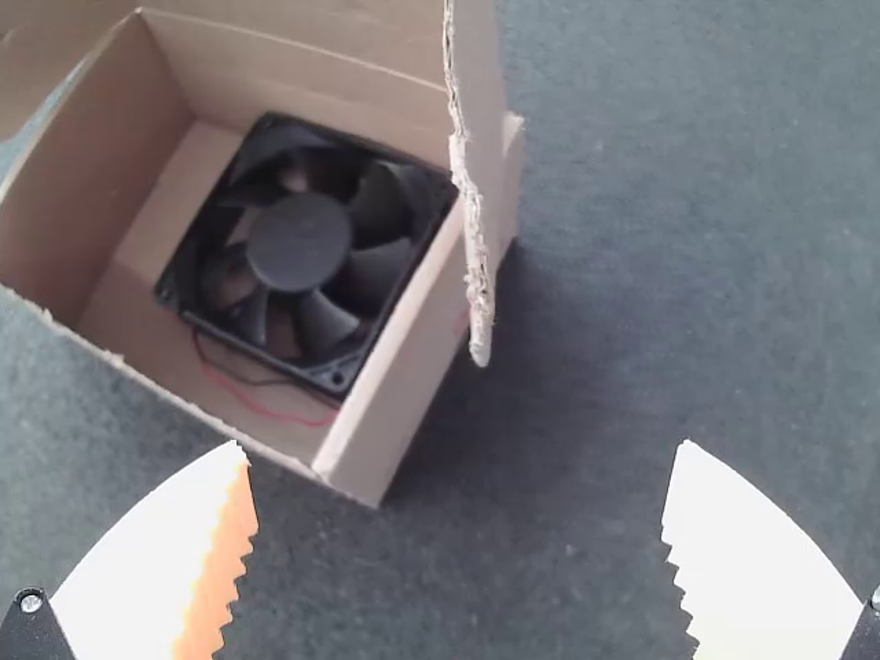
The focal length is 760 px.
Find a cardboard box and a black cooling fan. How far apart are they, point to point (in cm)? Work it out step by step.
Cardboard box: pixel (175, 79), depth ≈ 30.2 cm
Black cooling fan: pixel (292, 267), depth ≈ 27.8 cm
Gap across the image ≈ 11.2 cm
Depth gap = 30.2 - 27.8 = 2.4 cm
Straight-line distance = √(gap across the image² + depth gap²) = √(11.2² + 2.4²) = 11.5 cm
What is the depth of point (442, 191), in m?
0.28
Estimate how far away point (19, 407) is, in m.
0.31
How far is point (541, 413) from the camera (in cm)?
29.1
